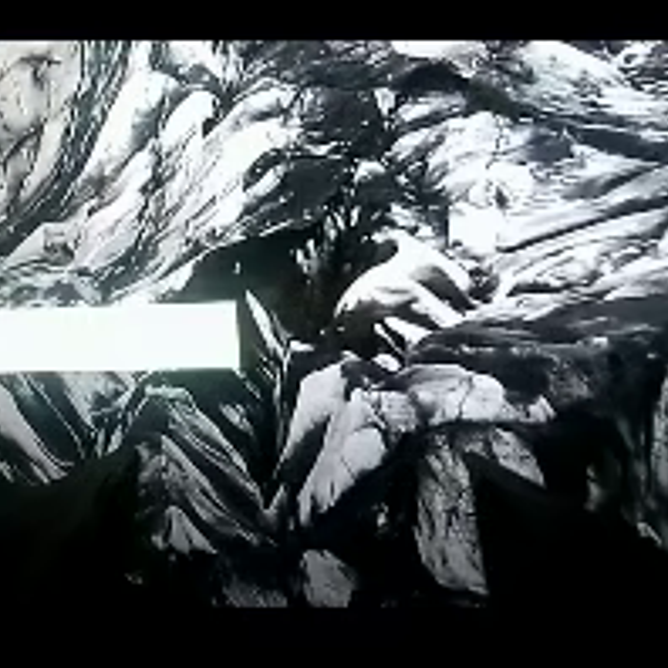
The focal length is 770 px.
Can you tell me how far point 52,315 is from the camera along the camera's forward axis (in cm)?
34.4

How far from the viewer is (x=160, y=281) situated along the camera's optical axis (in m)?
0.34

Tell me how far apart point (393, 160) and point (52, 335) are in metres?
0.17

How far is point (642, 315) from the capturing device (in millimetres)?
324

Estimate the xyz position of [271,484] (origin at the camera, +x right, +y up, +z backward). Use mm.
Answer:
(-29, -69, -352)

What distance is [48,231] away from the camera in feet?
1.11

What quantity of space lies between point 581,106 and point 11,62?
0.769 feet

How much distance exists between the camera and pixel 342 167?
322 mm

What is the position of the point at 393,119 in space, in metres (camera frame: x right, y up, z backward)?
(0.023, 0.086, -0.316)

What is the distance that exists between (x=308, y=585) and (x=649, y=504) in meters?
0.15

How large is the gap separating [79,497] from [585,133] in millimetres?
253

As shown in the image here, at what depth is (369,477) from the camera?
0.35m

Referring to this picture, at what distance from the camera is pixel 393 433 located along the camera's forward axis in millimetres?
343

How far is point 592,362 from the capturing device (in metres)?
0.33

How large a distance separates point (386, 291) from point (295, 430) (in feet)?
0.24

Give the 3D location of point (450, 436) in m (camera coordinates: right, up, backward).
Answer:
(0.051, -0.045, -0.341)

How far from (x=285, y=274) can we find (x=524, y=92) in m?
0.12

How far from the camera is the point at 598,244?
320 millimetres
